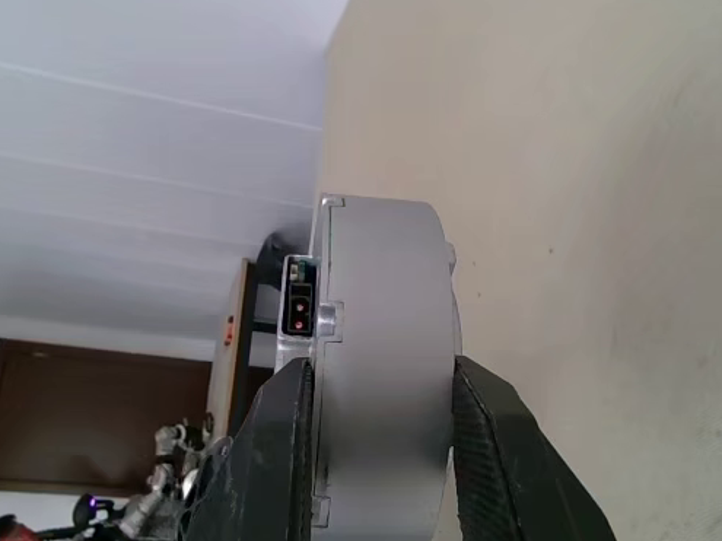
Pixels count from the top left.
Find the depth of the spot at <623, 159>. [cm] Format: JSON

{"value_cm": 21.0}

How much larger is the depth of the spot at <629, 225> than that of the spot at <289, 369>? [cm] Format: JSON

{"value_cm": 11.2}

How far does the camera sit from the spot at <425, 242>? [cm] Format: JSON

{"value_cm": 10.9}

